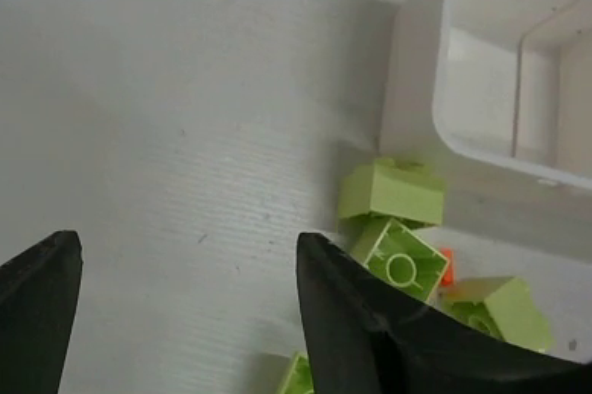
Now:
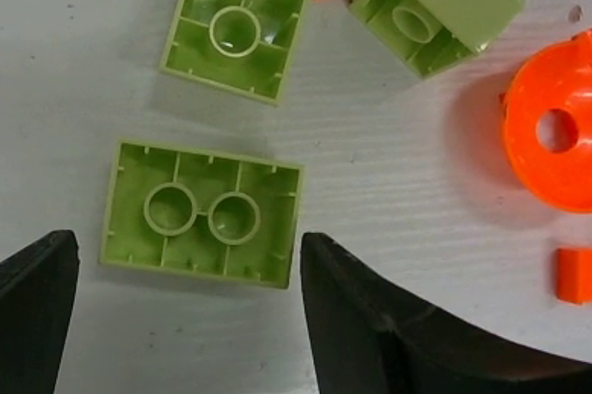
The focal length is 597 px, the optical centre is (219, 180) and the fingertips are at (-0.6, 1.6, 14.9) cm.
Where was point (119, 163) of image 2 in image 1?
[294, 368]
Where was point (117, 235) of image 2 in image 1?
out of view
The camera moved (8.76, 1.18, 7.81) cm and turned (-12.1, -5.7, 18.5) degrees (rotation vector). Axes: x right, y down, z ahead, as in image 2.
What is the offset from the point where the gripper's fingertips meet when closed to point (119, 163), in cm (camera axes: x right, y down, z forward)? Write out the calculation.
Match in image 1: (294, 368)
Lens distortion: small
Without the rotation = (294, 368) rotated by (12.1, 5.7, -18.5) degrees = (386, 199)
Parallax in x = 386 - 119 = 267 px
Pixels from centre = 386 - 219 = 167 px
Depth = (focal length * move right - pixels from centre * move ahead) / parallax = (597 * 8.76 - 167 * 7.81) / 267 = (5229.72 - 1304.27) / 267 = 3925.45 / 267 = 14.7 cm
Right of the camera = (x - centre x) * depth / focal length = (119 - 219) * 14.7 / 597 = -2.5 cm
Down from the camera = (y - centre y) * depth / focal length = (163 - 180) * 14.7 / 597 = -0.4 cm
From the fingertips = (right, down, depth) - fingertips = (-2.5, -0.4, 14.7) - (-0.6, 1.6, 14.9) = (-1.9, -2.0, -0.2) cm
Between the fingers? maybe
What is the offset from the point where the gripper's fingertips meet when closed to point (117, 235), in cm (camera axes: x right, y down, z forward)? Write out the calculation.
Match in image 1: out of view, so can't triangulate
Depth ≈ 14.7 cm
Right of the camera = (x - centre x) * depth / focal length = (117 - 219) * 14.7 / 597 = -2.5 cm
Down from the camera = (y - centre y) * depth / focal length = (235 - 180) * 14.7 / 597 = 1.4 cm
From the fingertips = (right, down, depth) - fingertips = (-2.5, 1.4, 14.7) - (-0.6, 1.6, 14.9) = (-1.9, -0.2, -0.2) cm
Between the fingers? yes
